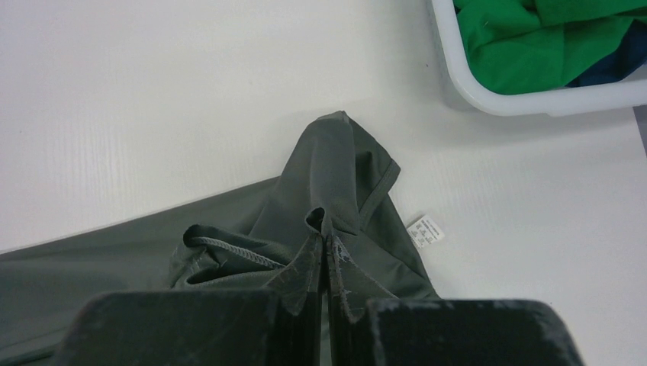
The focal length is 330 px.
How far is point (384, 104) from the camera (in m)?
0.32
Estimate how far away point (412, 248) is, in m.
0.30
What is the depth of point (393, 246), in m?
0.30
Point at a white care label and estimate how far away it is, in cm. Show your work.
Location: (426, 231)
Endpoints: (412, 240), (437, 224)
Apparent span = √((437 - 412)² + (240 - 224)²) = 30 px
Actual span ≈ 2.8 cm
Depth = focal length × actual span / apparent span = 330 × 2.8 / 30 = 30.8 cm
